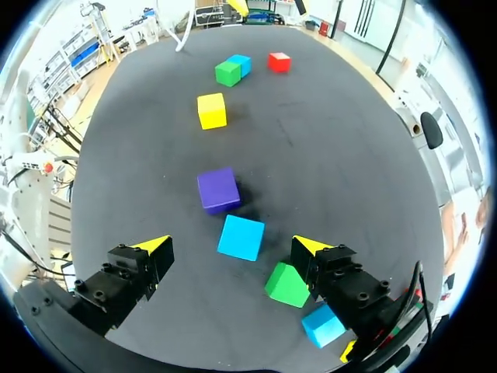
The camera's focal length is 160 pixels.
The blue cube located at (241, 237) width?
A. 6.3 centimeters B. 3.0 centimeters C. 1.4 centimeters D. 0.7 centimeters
B. 3.0 centimeters
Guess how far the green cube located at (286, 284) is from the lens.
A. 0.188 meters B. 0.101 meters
B. 0.101 meters
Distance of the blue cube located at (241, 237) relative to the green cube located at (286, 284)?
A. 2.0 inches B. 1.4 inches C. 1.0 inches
A. 2.0 inches
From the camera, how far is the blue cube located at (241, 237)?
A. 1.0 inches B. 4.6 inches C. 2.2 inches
B. 4.6 inches
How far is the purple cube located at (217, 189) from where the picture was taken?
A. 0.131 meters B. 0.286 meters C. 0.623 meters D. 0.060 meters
A. 0.131 meters
